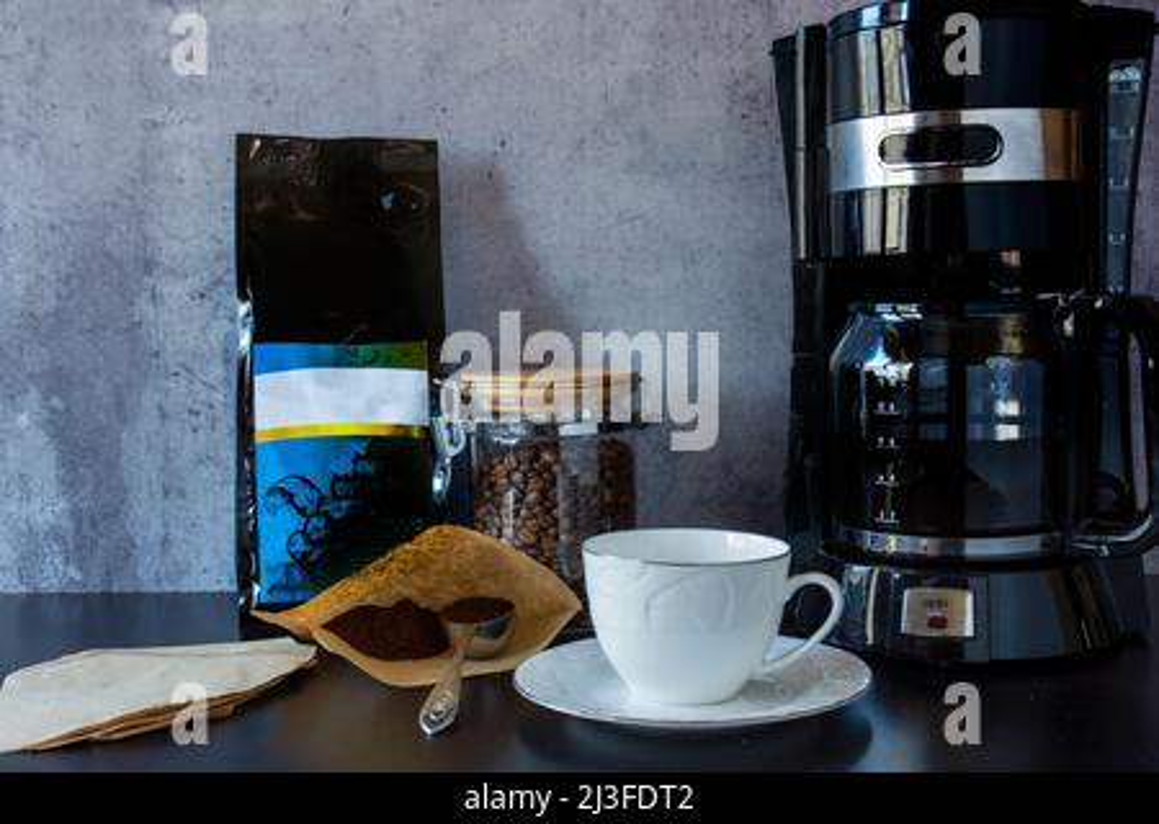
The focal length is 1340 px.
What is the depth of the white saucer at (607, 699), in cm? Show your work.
Edge pixels: (512, 681), (868, 690)
Actual size across the line of sight ≈ 19.5 cm
Apparent size = √((868 - 512)² + (690 - 681)²) = 356 px
Distance from the camera = focal length · actual size / apparent size = 1340 · 19.5 / 356 = 73.4 cm
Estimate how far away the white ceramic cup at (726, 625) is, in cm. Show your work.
Edge pixels: (587, 603), (845, 603)
Actual size across the line of sight ≈ 13.7 cm
Apparent size = 845 - 587 = 258 px
Distance from the camera = focal length · actual size / apparent size = 1340 · 13.7 / 258 = 71.2 cm
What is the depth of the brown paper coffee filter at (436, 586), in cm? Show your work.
Edge pixels: (255, 615), (580, 601)
Actual size across the line of sight ≈ 21.8 cm
Apparent size = √((580 - 255)² + (615 - 601)²) = 325 px
Distance from the camera = focal length · actual size / apparent size = 1340 · 21.8 / 325 = 89.9 cm
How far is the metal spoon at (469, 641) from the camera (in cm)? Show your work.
Edge pixels: (469, 597), (437, 735)
Actual size across the line of sight ≈ 8.8 cm
Apparent size = √((469 - 437)² + (735 - 597)²) = 142 px
Distance from the camera = focal length · actual size / apparent size = 1340 · 8.8 / 142 = 83.0 cm
